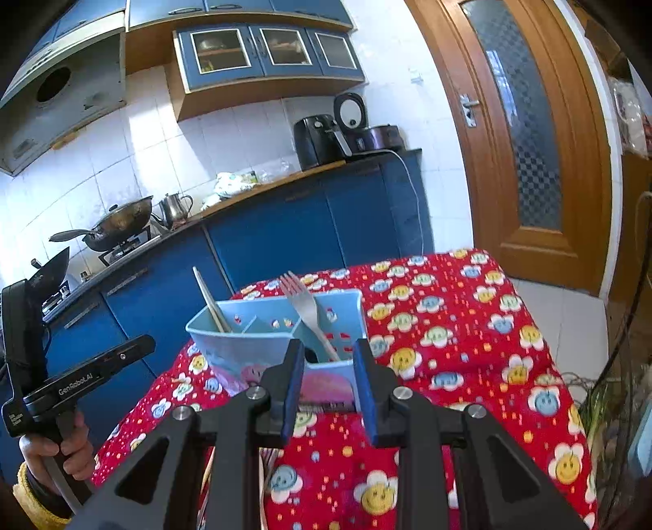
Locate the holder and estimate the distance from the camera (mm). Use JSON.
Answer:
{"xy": [261, 347], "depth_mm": 207}

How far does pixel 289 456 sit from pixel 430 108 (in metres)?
1.54

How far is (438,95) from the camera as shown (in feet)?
3.16

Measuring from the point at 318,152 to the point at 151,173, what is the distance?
0.81m

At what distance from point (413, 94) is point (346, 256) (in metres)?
1.05

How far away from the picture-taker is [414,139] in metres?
1.24

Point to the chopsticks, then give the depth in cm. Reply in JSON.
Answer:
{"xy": [210, 302], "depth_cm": 28.6}

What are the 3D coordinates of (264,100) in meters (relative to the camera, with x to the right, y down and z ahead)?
(-0.355, -1.048, 1.116)

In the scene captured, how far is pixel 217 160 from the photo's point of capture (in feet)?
3.52

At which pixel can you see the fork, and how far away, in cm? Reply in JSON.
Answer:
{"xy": [306, 310], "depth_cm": 24.7}

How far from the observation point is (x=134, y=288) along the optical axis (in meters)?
0.56

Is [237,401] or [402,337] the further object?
[402,337]

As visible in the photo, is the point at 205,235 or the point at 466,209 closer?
the point at 205,235

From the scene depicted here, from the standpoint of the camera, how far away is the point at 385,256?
4.024 ft

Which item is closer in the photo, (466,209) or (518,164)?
(518,164)

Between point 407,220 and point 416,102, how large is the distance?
0.72 m

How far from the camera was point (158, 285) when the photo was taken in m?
0.61

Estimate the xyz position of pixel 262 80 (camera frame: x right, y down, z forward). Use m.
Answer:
(-0.295, -0.932, 0.842)

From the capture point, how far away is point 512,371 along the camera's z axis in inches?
8.10

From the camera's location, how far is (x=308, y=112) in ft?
4.32
